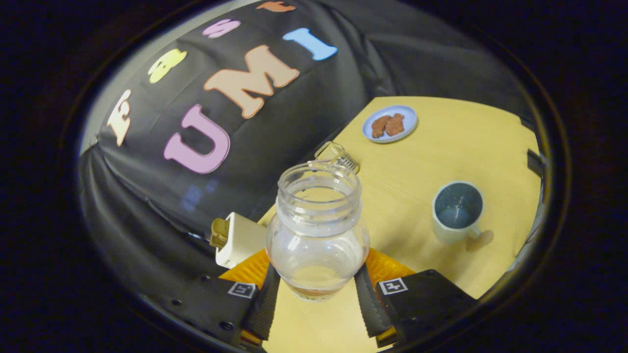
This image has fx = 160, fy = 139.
Relative to the camera, point (315, 277) sits at a depth of 9 centimetres.
As the crow flies, point (213, 211) to point (428, 208) is 85 centimetres.
In this image, the depth of point (223, 241) is roughly 38 centimetres.
The picture puts point (347, 258) at a depth of 9 centimetres.
Ranking point (209, 105) and point (428, 208) by depth, the farther comes out as point (209, 105).
